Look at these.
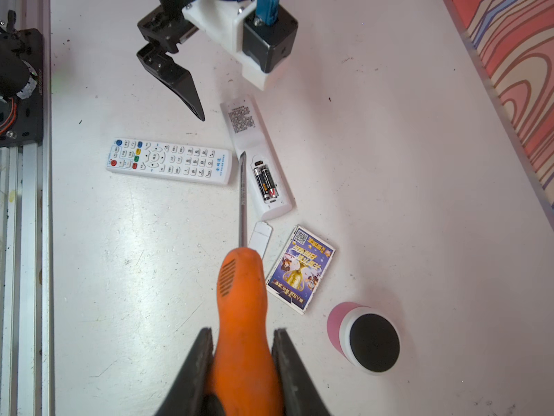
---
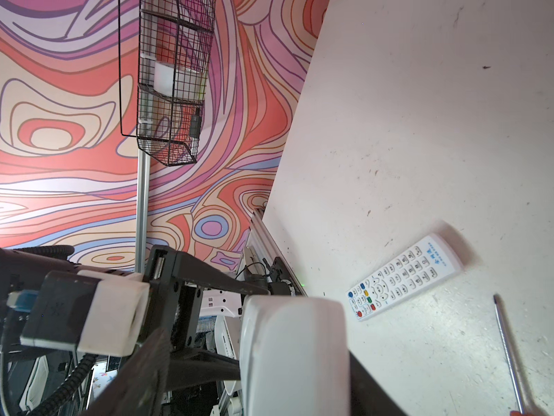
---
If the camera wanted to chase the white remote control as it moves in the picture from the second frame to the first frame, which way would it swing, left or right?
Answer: left
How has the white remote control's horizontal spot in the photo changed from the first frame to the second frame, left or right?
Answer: right
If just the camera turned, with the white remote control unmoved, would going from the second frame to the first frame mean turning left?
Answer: no
